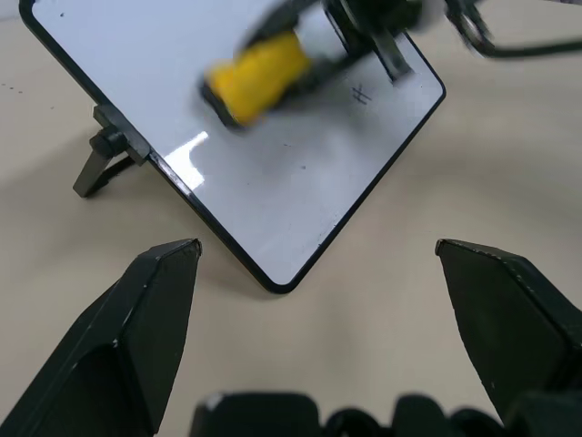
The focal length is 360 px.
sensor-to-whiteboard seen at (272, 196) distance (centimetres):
20.8
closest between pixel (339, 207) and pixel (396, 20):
pixel (396, 20)
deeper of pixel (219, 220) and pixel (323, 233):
pixel (323, 233)
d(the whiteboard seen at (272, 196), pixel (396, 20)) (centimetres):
11.9
